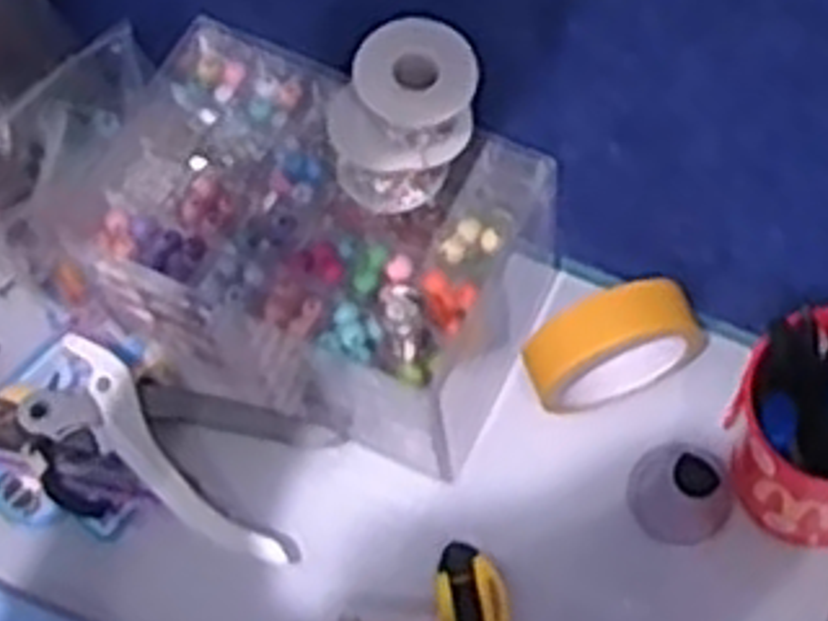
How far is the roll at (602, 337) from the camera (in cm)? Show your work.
Edges: (529, 381), (691, 306)
Real size: about 9.8 cm
Size in the image = sqrt((691 - 529)^2 + (381 - 306)^2) = 179 px
Focal length: about 1470 px
Distance = focal length * real size / size in the image = 1470 * 9.8 / 179 = 80.5 cm
